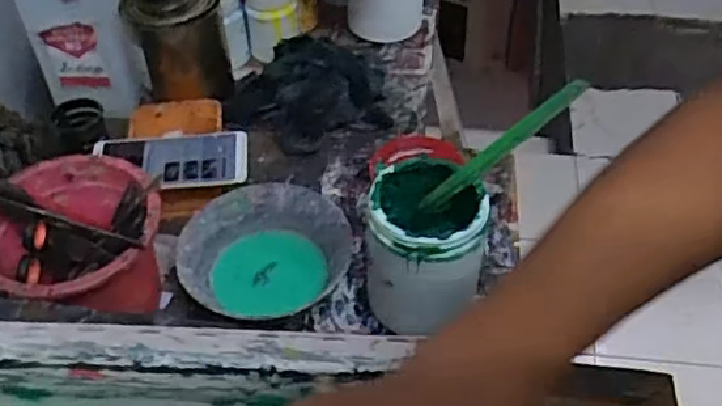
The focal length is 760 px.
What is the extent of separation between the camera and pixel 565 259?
349mm

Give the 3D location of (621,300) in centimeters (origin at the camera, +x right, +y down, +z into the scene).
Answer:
(12.2, 4.6, 35.6)

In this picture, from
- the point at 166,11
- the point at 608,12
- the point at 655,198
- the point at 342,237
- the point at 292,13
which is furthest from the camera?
the point at 608,12

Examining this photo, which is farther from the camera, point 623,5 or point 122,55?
point 623,5

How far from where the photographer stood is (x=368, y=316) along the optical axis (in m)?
0.710

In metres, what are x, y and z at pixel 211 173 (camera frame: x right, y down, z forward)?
(-0.150, -0.029, 0.760)

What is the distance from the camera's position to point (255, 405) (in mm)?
449

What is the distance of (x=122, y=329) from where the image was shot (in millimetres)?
452

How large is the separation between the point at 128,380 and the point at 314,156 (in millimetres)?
434

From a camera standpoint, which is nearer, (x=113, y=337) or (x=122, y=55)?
(x=113, y=337)

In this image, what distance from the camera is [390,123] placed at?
2.946 feet

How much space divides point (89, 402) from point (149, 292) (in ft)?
0.788

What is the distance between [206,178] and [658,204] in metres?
0.499

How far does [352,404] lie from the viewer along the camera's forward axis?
31.7cm

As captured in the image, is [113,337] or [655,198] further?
[113,337]

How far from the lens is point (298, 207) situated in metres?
0.726

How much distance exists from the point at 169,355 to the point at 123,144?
16.16 inches

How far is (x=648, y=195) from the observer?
0.356 m

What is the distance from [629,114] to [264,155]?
1.426 meters

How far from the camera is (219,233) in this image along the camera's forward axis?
73.4 cm

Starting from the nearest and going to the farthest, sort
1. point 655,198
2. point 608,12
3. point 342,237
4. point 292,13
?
point 655,198 < point 342,237 < point 292,13 < point 608,12

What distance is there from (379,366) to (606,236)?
0.478 feet

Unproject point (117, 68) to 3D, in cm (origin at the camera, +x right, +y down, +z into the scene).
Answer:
(-27.4, -15.0, 85.1)
